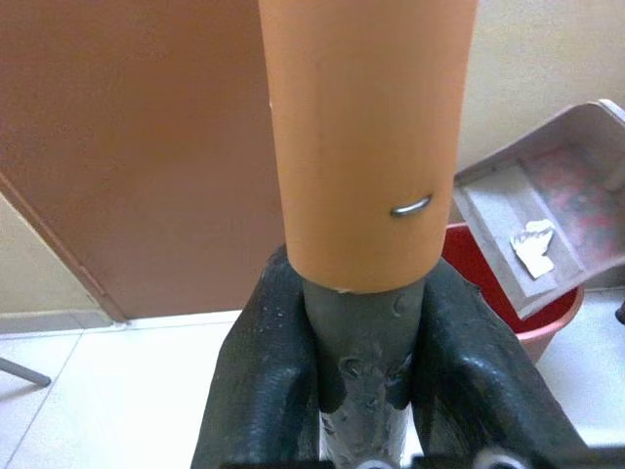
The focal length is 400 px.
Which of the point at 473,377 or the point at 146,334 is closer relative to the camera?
the point at 473,377

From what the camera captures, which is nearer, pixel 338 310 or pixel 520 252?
pixel 338 310

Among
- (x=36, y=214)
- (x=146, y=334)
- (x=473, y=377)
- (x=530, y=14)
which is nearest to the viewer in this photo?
(x=473, y=377)

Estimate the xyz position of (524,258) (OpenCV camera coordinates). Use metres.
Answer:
(0.344, 0.043, 0.648)

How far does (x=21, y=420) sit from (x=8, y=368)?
133 millimetres

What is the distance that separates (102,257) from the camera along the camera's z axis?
0.981 m

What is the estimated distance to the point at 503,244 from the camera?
675 mm

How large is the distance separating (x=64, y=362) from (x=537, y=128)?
4.006 ft

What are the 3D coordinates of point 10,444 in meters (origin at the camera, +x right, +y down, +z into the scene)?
(-0.697, 0.484, 0.899)

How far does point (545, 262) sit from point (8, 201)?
1060 millimetres

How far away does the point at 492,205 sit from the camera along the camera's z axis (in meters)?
0.706

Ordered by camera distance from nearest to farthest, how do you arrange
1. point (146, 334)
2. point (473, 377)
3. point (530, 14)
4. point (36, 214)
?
point (473, 377) → point (530, 14) → point (36, 214) → point (146, 334)

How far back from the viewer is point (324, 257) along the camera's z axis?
58 mm

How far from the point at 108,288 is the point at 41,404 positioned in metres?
0.308

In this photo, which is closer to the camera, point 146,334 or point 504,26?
point 504,26

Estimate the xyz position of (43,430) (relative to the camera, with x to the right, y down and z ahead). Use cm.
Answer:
(-63.1, 46.0, 91.0)

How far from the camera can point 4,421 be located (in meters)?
0.942

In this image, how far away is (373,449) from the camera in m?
0.080

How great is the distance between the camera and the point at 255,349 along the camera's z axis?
6.0 centimetres

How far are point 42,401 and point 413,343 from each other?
3.934ft

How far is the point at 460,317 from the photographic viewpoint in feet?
0.210

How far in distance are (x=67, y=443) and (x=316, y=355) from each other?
1081 millimetres

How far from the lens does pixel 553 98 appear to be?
664 mm
